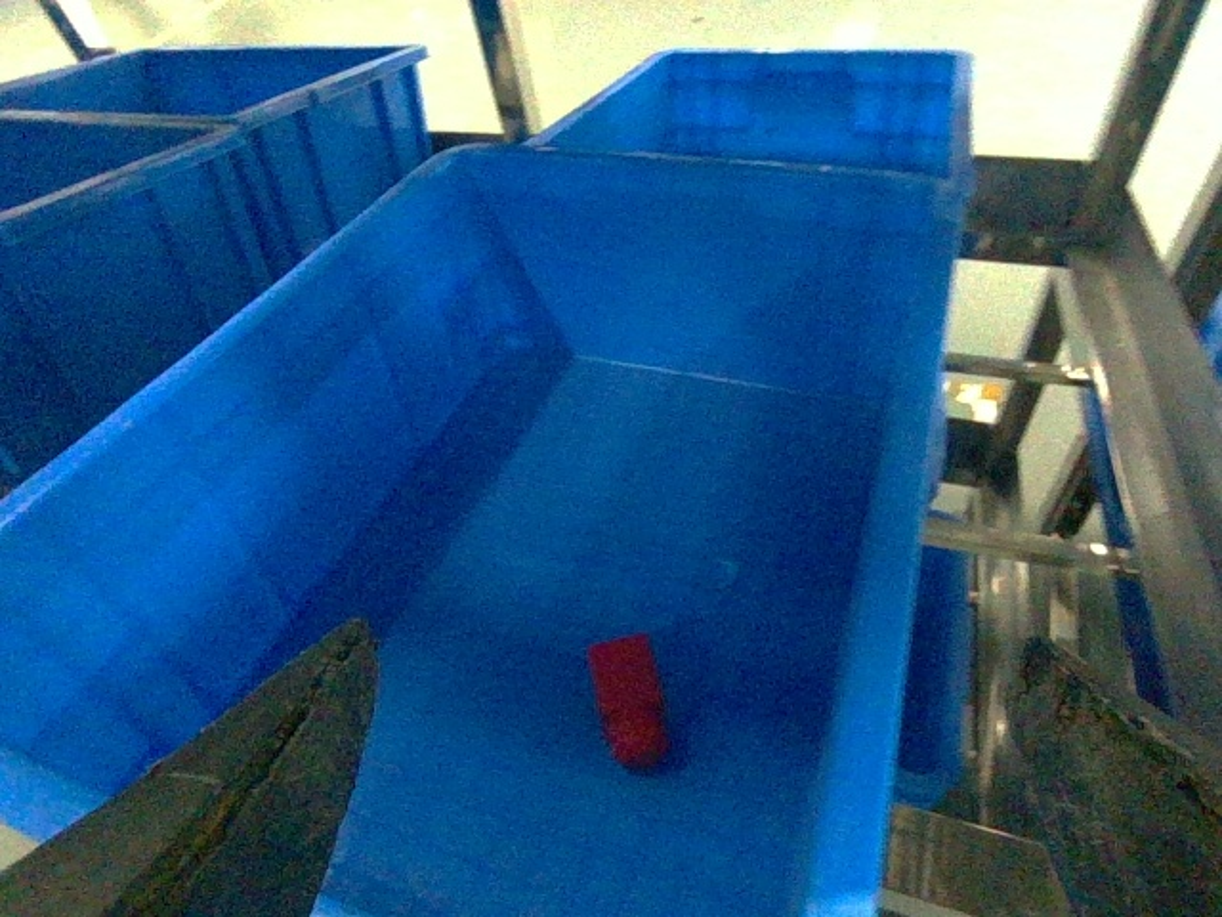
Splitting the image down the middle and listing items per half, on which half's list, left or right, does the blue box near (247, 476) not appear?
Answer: Right
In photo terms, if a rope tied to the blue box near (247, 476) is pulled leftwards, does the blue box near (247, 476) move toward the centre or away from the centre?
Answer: Away from the centre
